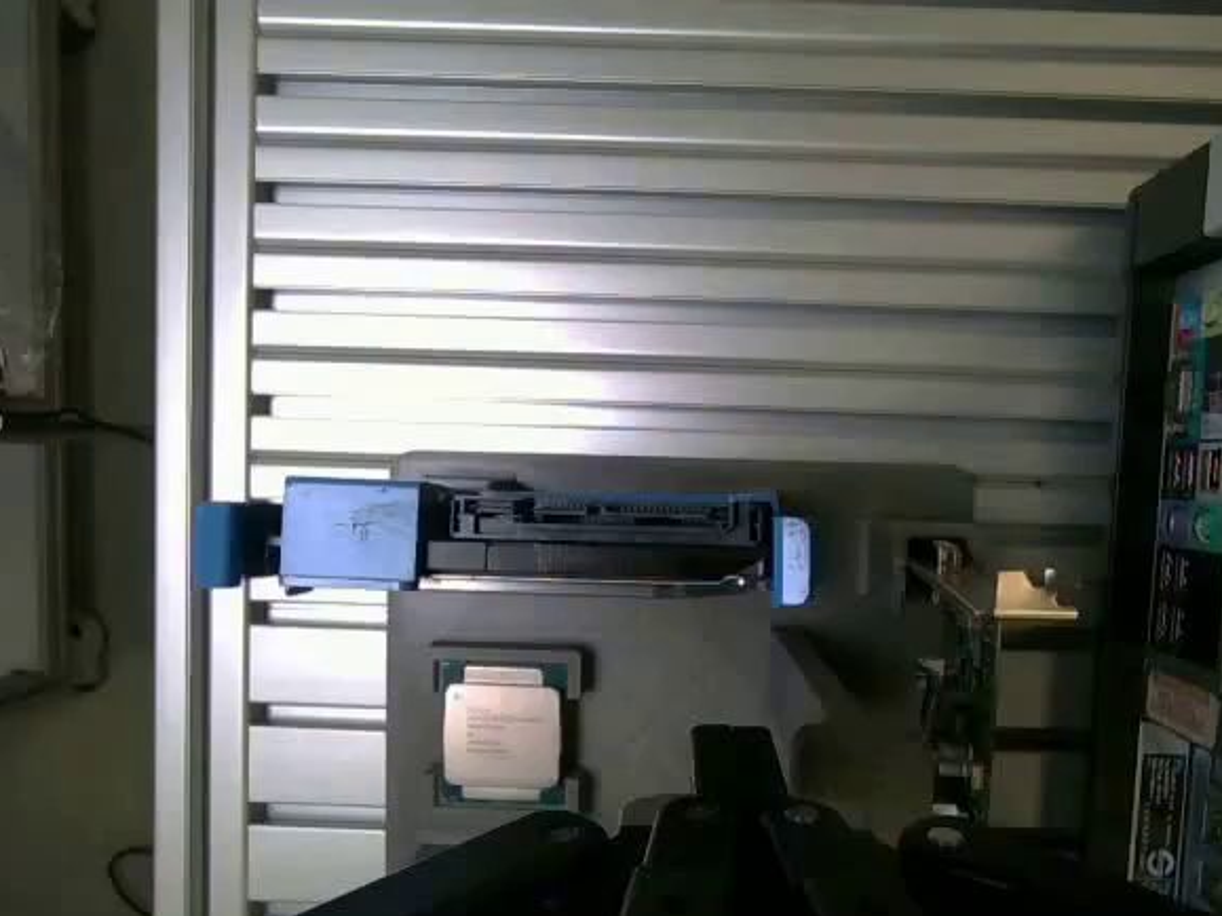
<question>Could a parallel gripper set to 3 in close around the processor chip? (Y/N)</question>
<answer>Y</answer>
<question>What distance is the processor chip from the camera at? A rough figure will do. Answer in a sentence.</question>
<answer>From where the picture was taken, the processor chip is about 12 in away.</answer>
